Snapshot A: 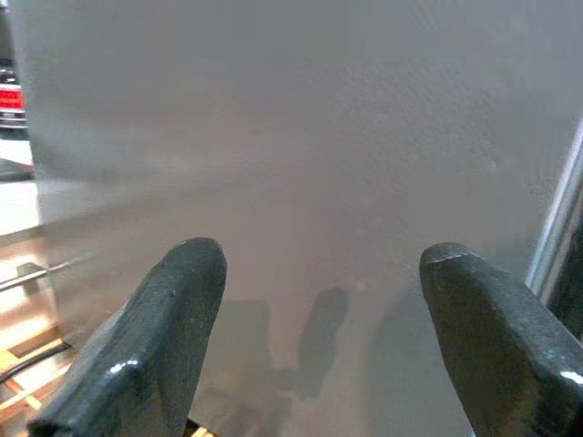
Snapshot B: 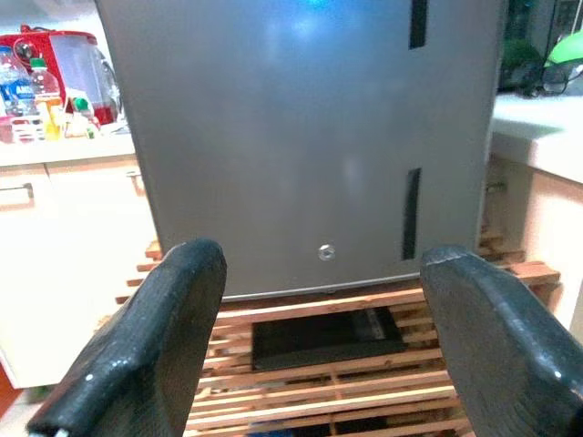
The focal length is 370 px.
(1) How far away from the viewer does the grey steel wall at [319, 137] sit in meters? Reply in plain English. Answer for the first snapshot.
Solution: The range from the camera to the grey steel wall at [319, 137] is 0.192 meters.
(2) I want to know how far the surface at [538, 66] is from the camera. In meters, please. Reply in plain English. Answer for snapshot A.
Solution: Looking through the camera, the surface at [538, 66] is about 0.139 meters away.
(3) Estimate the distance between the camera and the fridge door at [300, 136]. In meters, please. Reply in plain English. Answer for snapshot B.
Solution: From the look of it, the fridge door at [300, 136] is 0.396 meters from the camera.
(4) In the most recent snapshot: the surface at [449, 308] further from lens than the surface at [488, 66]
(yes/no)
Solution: no
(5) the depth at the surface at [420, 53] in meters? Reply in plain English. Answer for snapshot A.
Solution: The distance between the lens and the surface at [420, 53] is 0.159 meters.
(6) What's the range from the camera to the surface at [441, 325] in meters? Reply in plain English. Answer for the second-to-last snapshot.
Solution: The camera sees the surface at [441, 325] at a depth of 0.090 meters.
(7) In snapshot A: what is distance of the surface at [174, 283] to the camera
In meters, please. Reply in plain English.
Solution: Relative to the camera, the surface at [174, 283] sits at a depth of 0.071 meters.
